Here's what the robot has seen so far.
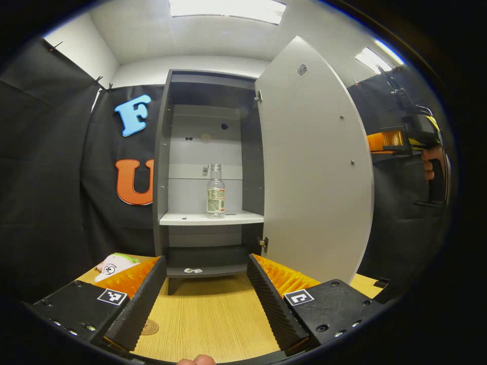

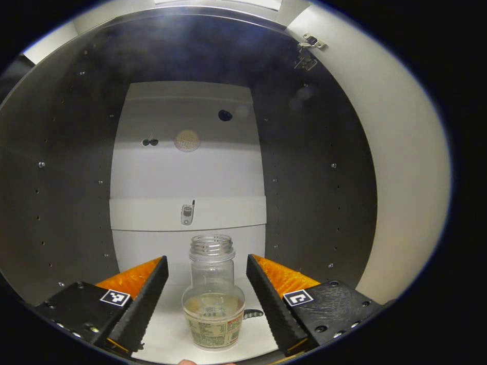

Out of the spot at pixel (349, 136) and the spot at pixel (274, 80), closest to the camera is the spot at pixel (349, 136).
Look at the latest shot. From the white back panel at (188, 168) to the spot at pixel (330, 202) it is 262 millimetres.
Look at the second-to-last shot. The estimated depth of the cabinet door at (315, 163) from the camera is 340 millimetres.
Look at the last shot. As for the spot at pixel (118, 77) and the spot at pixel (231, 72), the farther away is the spot at pixel (231, 72).
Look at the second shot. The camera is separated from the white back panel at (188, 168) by 315 millimetres.
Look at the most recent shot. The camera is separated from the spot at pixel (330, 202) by 198 millimetres.
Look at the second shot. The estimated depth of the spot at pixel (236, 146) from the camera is 361 millimetres.
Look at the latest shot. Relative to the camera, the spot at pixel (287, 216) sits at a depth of 290 millimetres.
